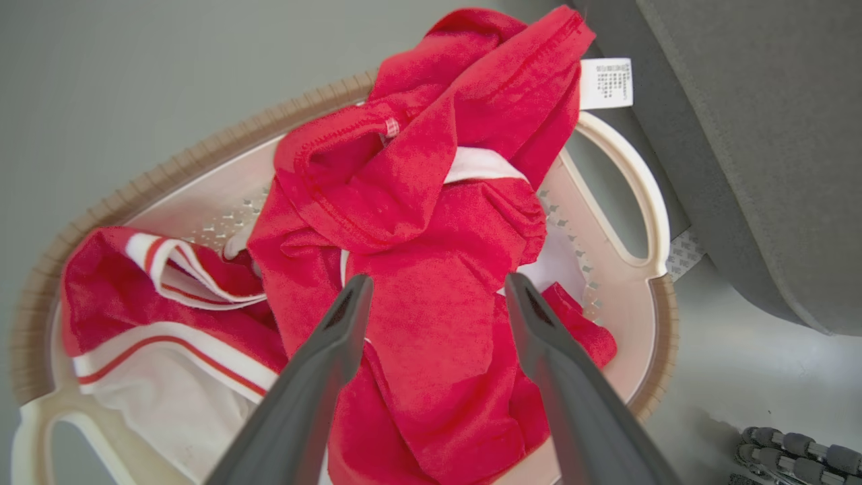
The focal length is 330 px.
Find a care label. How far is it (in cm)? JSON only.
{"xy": [606, 73], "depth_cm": 16.9}
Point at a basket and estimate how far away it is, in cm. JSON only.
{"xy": [192, 201], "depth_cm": 16.2}
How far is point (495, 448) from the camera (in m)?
0.178
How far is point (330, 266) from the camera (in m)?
0.169
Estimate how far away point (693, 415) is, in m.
0.374
